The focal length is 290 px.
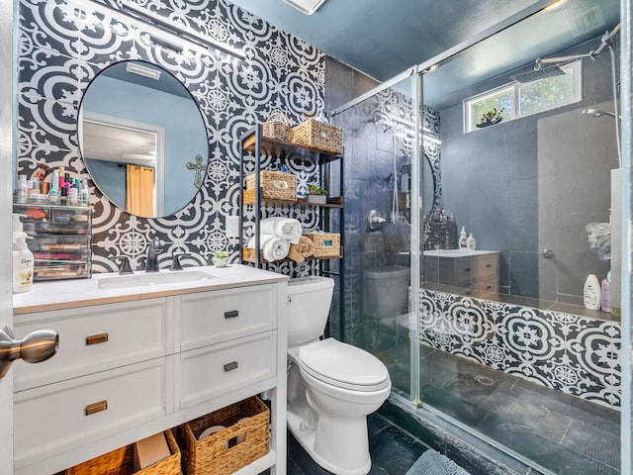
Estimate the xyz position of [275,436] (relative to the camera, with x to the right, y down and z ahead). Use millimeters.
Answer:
(-182, 882, 1294)

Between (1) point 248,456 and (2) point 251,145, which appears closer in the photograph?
(1) point 248,456

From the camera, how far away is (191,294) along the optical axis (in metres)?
1.05

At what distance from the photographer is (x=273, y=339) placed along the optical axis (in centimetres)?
127

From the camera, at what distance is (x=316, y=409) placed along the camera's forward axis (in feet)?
4.80

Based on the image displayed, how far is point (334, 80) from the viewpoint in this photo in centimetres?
223

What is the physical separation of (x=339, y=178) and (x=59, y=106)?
1569 millimetres

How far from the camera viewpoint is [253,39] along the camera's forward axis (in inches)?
70.8

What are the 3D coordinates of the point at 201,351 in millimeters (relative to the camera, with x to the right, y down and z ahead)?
(-423, 419, 1072)

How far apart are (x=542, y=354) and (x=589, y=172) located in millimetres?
1165

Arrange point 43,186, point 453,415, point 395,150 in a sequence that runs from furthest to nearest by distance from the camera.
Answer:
point 395,150 → point 453,415 → point 43,186

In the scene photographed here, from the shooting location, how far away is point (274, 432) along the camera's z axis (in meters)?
1.30

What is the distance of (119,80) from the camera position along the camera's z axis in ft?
4.52

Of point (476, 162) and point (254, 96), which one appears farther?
point (476, 162)

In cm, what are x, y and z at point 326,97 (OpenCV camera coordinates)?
(8, -106, 221)

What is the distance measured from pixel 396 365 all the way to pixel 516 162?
1626 mm

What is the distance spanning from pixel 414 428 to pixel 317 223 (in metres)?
1.39

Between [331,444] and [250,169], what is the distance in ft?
4.96

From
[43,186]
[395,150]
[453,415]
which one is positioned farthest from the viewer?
[395,150]

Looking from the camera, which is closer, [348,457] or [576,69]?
[348,457]

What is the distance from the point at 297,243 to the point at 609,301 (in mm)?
1752

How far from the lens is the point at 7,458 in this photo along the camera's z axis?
0.47 metres

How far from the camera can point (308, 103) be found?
2.09 m
